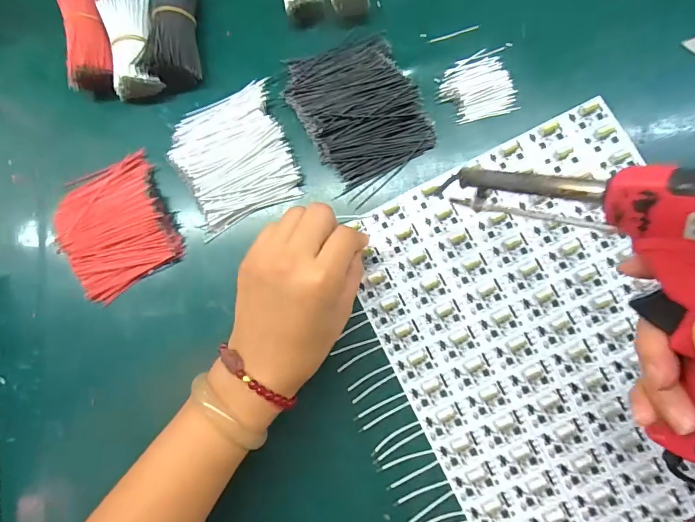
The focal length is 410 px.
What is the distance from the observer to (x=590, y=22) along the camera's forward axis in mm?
344

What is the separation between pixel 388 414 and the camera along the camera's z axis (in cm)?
31.0

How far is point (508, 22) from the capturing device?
1.134ft

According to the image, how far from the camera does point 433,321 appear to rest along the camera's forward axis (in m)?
0.317

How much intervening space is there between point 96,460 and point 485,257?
0.350 m

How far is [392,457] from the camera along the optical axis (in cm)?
30.3

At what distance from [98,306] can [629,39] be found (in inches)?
19.54

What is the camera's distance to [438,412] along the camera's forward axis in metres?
0.305

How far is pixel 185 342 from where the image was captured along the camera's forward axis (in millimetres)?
344

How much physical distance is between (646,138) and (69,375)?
19.91 inches

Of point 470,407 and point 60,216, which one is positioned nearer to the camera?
point 470,407

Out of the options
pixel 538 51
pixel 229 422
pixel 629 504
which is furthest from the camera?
pixel 538 51

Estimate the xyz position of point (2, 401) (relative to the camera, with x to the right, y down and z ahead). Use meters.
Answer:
(-0.289, 0.117, 0.344)

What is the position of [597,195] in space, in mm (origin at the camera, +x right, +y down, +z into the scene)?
(125, -33, 206)

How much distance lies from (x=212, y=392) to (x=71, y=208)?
0.215m

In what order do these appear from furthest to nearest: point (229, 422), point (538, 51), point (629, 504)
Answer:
point (538, 51), point (629, 504), point (229, 422)

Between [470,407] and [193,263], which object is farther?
[193,263]

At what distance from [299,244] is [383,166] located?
0.124 meters

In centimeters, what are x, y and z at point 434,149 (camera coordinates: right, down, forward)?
(7.2, -9.2, 33.9)

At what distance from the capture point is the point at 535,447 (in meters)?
0.295

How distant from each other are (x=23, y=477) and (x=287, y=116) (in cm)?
36.6

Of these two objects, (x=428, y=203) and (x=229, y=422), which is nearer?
(x=229, y=422)

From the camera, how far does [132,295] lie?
0.346m
